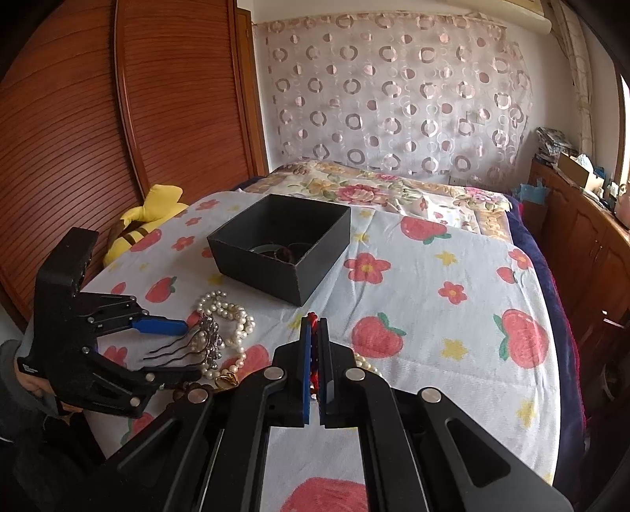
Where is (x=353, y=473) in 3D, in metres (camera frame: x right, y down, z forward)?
(0.028, 0.144, 0.121)

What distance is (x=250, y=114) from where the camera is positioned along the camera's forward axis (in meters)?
1.21

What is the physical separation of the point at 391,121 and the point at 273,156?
1.22 meters

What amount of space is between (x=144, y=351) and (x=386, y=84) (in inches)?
83.78

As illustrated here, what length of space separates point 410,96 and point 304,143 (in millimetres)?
1059

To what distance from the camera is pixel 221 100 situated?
0.97m

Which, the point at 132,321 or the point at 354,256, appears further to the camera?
the point at 354,256

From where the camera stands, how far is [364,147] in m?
1.90

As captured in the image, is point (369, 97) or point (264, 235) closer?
point (264, 235)

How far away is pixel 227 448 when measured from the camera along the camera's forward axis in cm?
4.4

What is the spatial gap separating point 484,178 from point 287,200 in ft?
6.60

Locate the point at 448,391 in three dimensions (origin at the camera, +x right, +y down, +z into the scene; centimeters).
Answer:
(11.2, 10.4, 15.9)

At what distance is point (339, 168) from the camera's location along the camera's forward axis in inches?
54.53

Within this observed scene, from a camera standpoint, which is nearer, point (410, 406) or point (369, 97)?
point (410, 406)

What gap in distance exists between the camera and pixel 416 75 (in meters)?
1.32

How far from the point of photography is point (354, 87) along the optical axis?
5.180 feet

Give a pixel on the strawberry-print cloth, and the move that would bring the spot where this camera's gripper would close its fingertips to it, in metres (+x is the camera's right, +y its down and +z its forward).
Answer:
(433, 299), offset (0.129, 0.000, 0.111)

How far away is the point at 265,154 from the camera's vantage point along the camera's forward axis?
7.438 ft
